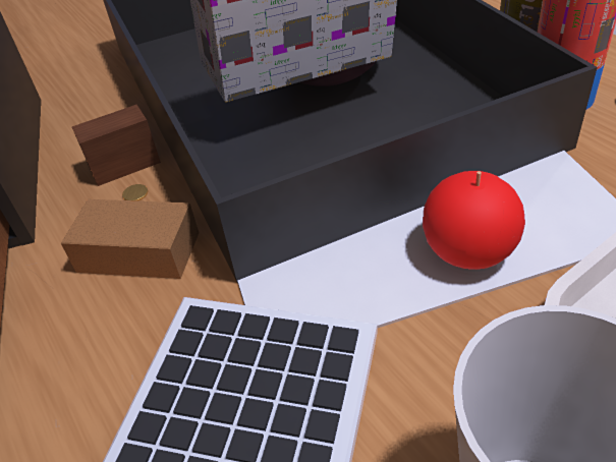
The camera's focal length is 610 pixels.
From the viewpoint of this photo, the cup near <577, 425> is 284 mm away.
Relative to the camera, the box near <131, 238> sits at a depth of 422 mm.
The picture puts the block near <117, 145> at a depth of 506 mm.
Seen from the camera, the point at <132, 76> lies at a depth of 650 mm.
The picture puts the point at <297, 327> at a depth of 377 mm.
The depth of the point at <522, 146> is 467 mm.
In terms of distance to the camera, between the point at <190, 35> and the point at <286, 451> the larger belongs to the point at <190, 35>.
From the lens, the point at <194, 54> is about 668 mm away.
